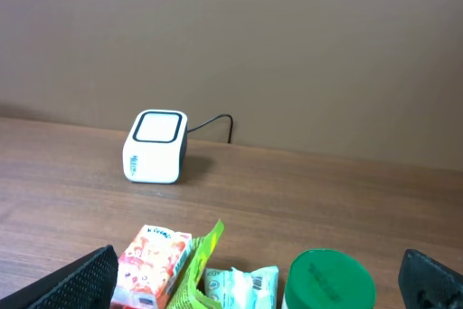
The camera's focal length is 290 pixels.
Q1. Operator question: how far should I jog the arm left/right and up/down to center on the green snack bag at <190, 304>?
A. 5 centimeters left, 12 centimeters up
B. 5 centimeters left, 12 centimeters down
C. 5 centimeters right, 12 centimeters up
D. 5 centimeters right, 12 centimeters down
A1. B

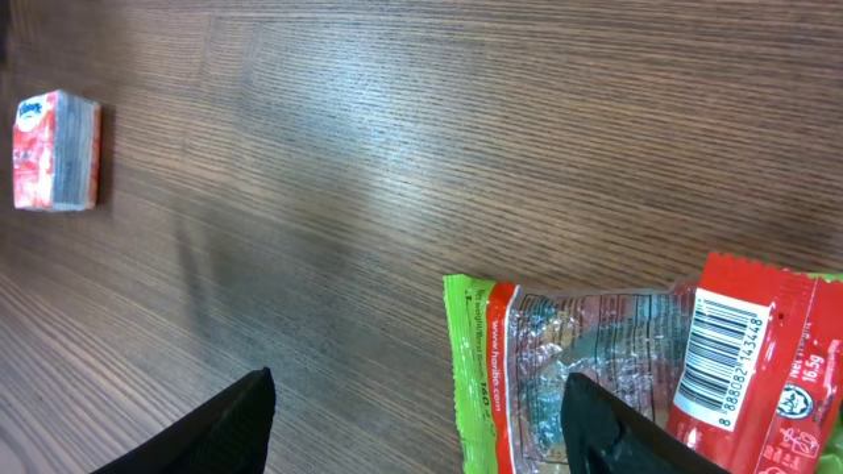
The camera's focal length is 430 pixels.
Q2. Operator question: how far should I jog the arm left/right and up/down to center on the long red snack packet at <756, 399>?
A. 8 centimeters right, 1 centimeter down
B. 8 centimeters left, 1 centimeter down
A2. A

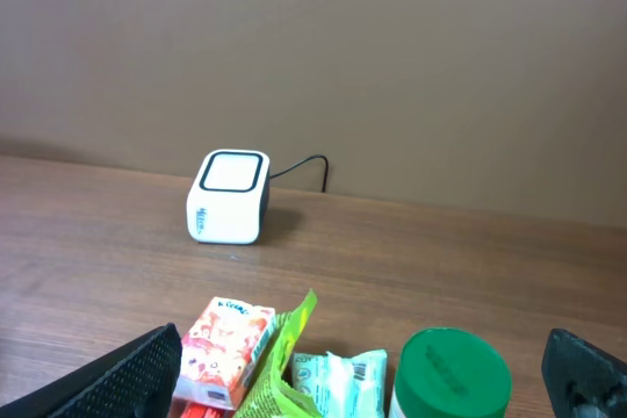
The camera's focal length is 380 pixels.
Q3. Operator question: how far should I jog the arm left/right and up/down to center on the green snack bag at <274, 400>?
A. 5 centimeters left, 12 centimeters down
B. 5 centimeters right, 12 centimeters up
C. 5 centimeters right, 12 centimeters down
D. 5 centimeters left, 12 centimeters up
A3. A

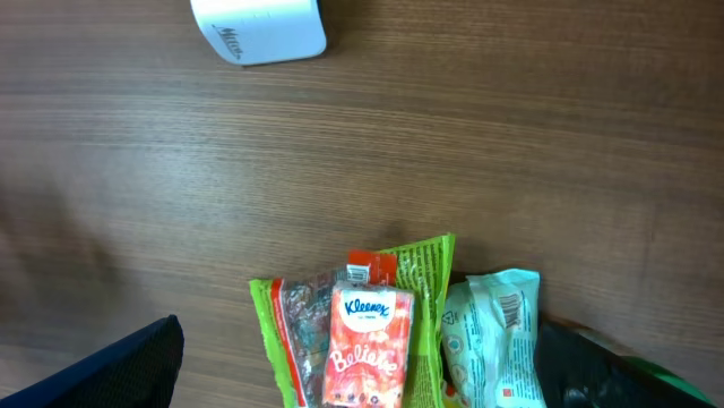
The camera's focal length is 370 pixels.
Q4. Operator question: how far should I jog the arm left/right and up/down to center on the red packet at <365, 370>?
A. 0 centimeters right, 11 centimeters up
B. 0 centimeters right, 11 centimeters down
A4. B

